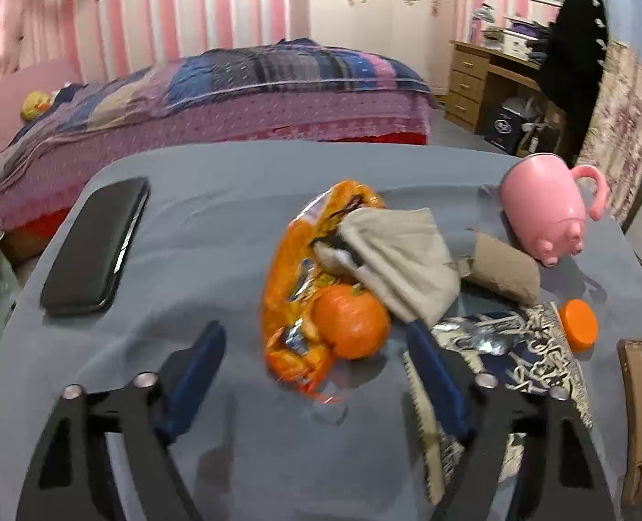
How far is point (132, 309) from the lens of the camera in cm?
15.0

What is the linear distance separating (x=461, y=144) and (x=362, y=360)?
1.987 m

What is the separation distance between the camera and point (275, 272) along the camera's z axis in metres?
0.159

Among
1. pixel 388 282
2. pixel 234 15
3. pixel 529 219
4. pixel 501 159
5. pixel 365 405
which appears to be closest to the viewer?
pixel 365 405

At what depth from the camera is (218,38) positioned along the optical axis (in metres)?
1.910

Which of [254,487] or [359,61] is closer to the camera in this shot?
[254,487]

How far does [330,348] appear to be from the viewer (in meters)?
0.136

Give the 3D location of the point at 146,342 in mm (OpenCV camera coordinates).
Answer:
(-100, 49, 136)

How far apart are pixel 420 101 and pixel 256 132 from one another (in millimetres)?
674

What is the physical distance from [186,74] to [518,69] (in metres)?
2.057

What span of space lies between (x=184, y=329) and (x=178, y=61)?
2221mm

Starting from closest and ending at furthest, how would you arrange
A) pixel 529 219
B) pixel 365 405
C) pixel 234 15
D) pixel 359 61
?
pixel 365 405 < pixel 529 219 < pixel 359 61 < pixel 234 15

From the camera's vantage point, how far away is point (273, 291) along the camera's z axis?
15.1 cm

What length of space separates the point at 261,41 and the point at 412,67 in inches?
58.80

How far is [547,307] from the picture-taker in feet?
0.475

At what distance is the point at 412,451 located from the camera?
0.104 m

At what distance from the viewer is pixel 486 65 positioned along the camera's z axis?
1448 millimetres

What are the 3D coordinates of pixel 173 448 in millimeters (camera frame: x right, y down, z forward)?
(-70, 92, 99)

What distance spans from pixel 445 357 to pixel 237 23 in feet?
9.822

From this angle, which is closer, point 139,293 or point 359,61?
point 139,293

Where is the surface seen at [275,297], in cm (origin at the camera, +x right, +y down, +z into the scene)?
(-2.4, 2.0, 14.9)

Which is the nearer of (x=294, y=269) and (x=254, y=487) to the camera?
(x=254, y=487)

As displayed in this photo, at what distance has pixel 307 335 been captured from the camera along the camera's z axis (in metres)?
0.138
